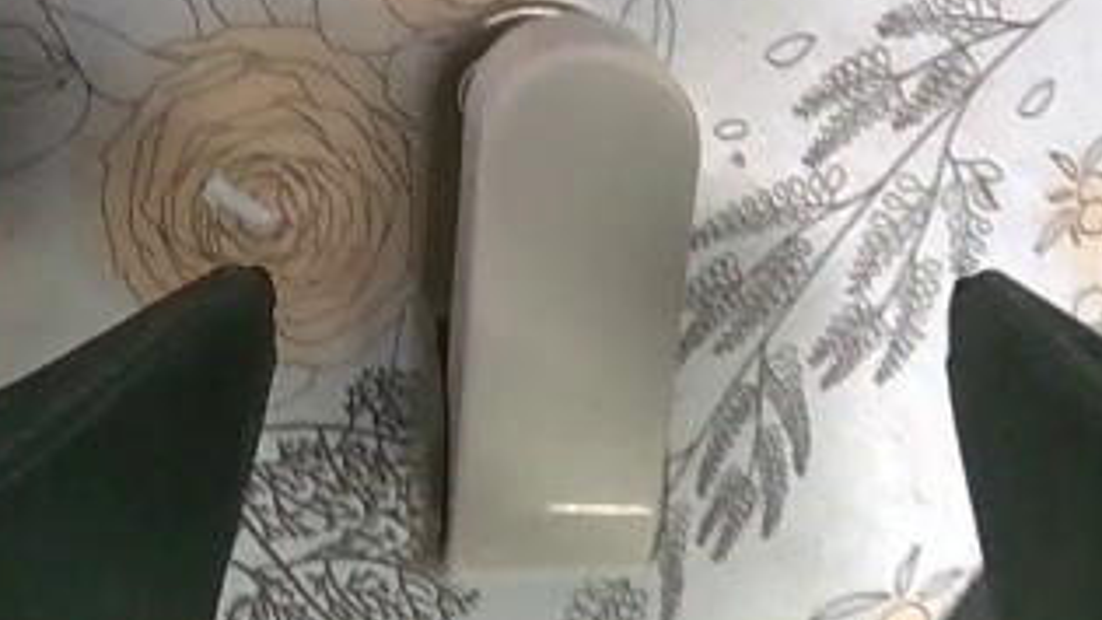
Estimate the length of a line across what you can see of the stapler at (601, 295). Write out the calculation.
Actual size ≈ 2.7 cm
Edge pixels: (452, 286), (682, 300)
Size in the image = √((682 − 452)² + (300 − 286)²) = 230 px
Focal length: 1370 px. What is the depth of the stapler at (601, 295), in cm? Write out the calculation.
Depth = focal length × actual size / size in the image = 1370 × 2.7 / 230 = 16.1 cm
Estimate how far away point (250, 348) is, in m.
0.141
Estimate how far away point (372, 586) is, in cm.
17.0
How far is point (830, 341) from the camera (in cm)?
18.3
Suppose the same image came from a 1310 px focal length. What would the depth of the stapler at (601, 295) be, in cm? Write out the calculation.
Depth = focal length × actual size / size in the image = 1310 × 2.7 / 230 = 15.4 cm
